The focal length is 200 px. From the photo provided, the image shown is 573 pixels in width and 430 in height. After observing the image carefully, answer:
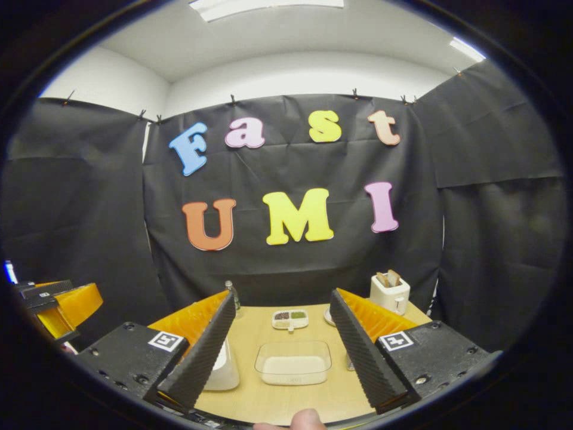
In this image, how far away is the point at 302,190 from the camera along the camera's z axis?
1.053m

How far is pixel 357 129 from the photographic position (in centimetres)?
106.7

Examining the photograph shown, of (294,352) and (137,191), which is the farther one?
(137,191)

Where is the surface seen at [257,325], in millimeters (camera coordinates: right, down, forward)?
(-126, 557, 717)

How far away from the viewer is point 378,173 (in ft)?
3.415

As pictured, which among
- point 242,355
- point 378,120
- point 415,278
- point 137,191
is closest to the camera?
point 242,355

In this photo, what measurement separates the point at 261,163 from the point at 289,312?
904 mm

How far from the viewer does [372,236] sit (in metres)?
0.993

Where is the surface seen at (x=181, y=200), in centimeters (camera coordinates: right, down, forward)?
(-60.1, -9.8, 97.6)

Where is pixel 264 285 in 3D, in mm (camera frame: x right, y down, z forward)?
(-118, 436, 983)

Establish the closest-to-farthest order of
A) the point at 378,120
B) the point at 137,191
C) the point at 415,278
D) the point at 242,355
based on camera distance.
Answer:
the point at 242,355
the point at 137,191
the point at 415,278
the point at 378,120

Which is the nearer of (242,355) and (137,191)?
(242,355)

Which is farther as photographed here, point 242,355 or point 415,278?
point 415,278

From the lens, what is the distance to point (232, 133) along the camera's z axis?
3.416ft

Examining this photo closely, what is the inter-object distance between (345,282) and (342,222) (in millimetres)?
381

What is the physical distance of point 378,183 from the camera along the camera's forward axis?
1.026 meters

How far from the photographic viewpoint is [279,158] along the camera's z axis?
1052mm

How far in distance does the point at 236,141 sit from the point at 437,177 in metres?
1.315

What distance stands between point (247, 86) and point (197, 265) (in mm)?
1468

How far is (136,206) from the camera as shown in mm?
829

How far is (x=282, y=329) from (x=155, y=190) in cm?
105.6

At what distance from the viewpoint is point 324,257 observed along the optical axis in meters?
0.994

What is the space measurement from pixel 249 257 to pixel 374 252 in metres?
0.702
